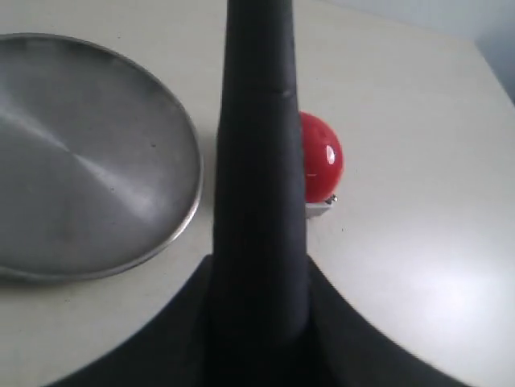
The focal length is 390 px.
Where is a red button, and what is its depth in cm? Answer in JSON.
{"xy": [323, 148], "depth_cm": 33.4}
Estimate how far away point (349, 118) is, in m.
0.50
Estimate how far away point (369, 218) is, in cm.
42.9
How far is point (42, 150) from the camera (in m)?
0.29
